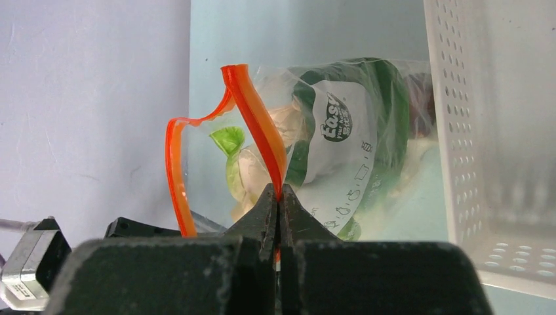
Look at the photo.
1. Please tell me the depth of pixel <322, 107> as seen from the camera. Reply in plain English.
Roughly 0.192 meters.
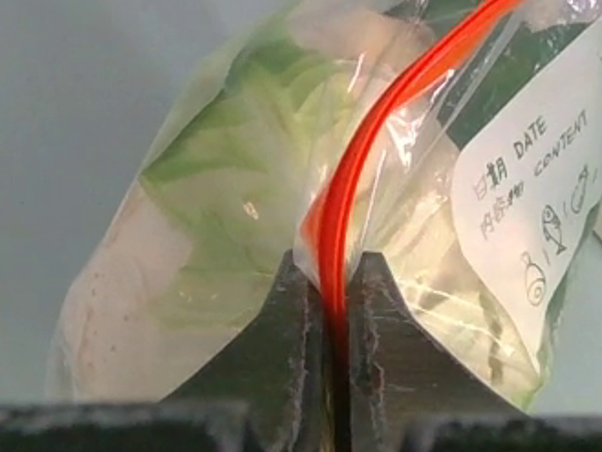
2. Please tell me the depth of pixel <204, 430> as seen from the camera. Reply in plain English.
Roughly 0.035 meters.
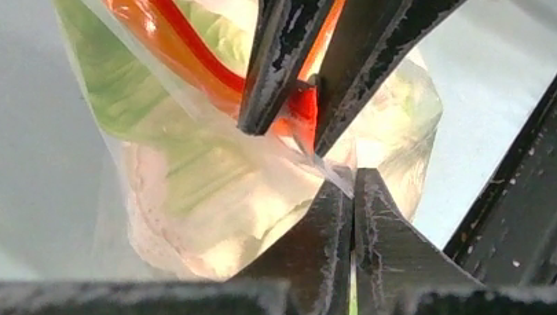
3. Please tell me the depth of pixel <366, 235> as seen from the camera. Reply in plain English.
Roughly 0.098 meters.
